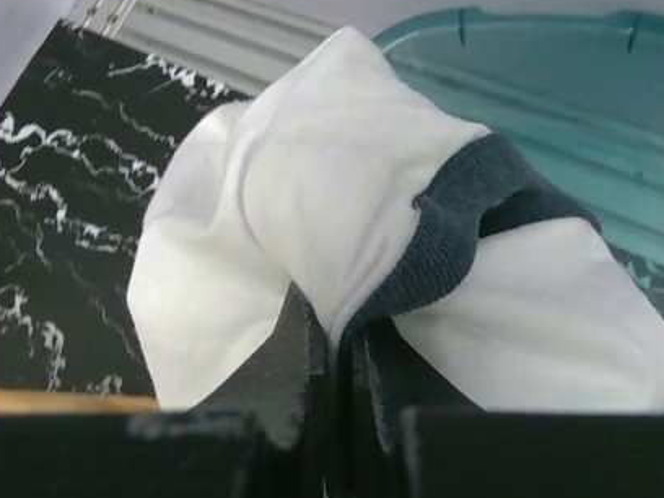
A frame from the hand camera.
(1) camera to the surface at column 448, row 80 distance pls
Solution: about 41.7 cm
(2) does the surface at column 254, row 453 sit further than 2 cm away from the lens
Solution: yes
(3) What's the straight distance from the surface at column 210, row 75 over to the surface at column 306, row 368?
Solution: about 50.1 cm
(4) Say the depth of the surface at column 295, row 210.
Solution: about 13.1 cm
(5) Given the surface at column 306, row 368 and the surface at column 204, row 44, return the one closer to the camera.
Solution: the surface at column 306, row 368
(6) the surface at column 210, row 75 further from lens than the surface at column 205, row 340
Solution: yes
